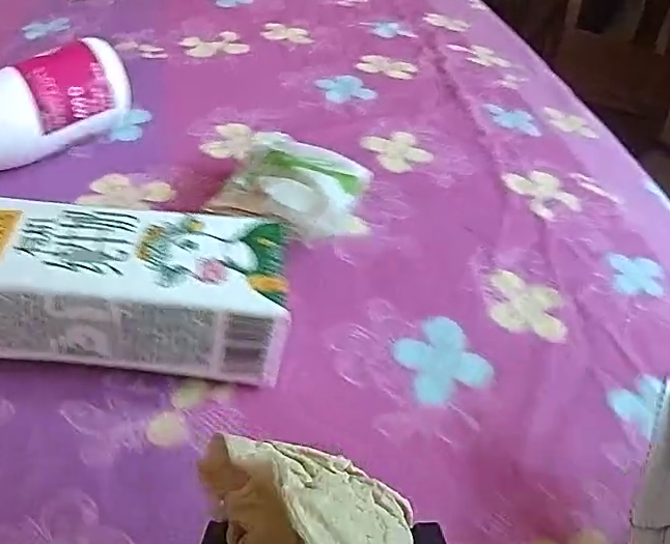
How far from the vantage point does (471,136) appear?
0.375 m

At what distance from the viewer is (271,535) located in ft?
0.300

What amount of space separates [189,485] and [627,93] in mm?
1440

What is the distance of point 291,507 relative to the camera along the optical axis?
0.090 m

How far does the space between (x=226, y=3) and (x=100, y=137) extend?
0.777 feet

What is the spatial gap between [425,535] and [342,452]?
9.1cm

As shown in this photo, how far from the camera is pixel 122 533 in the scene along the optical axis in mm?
159

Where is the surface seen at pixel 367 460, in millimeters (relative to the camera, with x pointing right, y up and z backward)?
(10, -59, -193)

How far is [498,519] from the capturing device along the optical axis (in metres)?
0.185

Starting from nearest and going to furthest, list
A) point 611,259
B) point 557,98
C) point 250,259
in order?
point 250,259 < point 611,259 < point 557,98

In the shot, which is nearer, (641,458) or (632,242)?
(641,458)

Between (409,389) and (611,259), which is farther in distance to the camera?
(611,259)

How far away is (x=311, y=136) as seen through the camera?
1.100 ft

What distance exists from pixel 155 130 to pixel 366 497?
0.264 metres

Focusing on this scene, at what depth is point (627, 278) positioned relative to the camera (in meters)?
0.302

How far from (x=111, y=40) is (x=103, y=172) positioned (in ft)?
0.555

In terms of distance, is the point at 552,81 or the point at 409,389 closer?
the point at 409,389

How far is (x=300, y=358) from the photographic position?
0.724 ft

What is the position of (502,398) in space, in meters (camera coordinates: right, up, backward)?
(0.061, -0.045, -0.224)

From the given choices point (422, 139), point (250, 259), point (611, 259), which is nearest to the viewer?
point (250, 259)

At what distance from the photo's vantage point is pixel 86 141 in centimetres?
30.2

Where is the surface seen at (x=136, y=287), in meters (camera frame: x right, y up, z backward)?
(-0.057, -0.003, -0.179)

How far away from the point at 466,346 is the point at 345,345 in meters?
0.048
